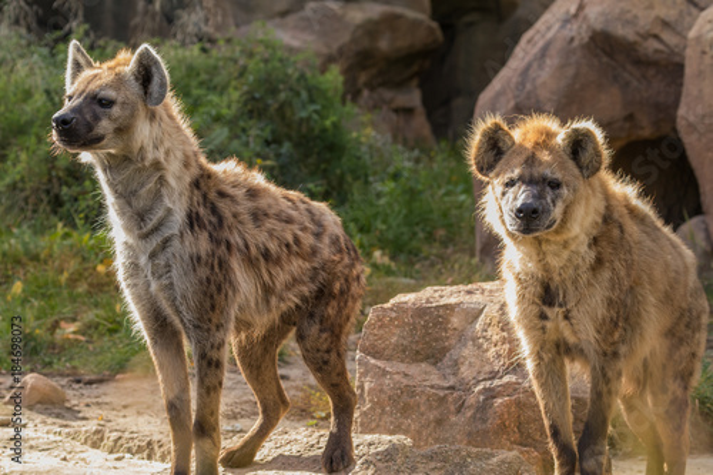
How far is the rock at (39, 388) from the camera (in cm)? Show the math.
Edge pixels: (4, 400), (67, 396)
True span ≈ 32.1 cm
Apparent span = √((67 − 4)² + (400 − 396)²) = 63 px
Focal length ≈ 1960 px
Distance from the camera = focal length × true span ÷ apparent span = 1960 × 32.1 ÷ 63 = 998.7 cm
